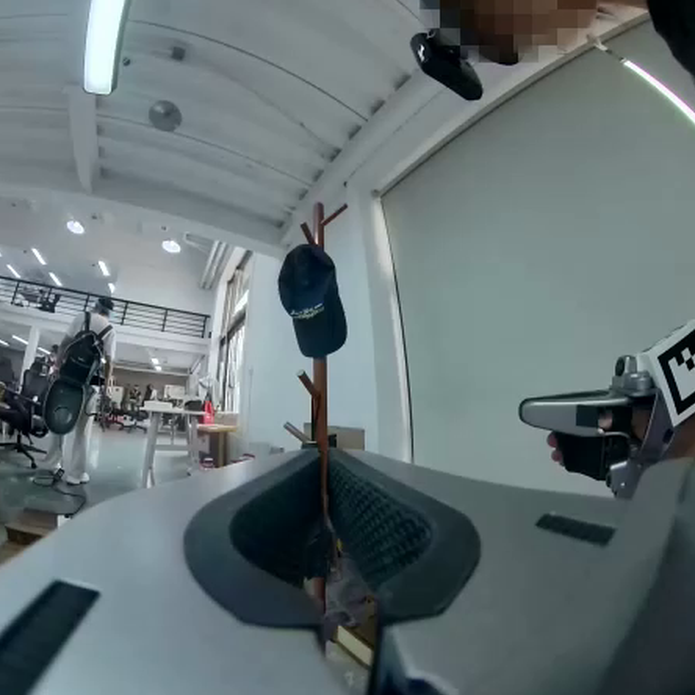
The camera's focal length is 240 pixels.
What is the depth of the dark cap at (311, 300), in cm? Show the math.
Real span ≈ 14.2 cm
Endpoints: (283, 307), (338, 295)
Span in the image = √((338 - 283)² + (307 - 295)²) = 56 px
Distance from the camera = focal length · real span / span in the image = 240 · 14.2 / 56 = 60.9 cm
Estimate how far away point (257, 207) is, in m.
2.283
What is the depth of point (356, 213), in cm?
159.7
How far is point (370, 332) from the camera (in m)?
1.276
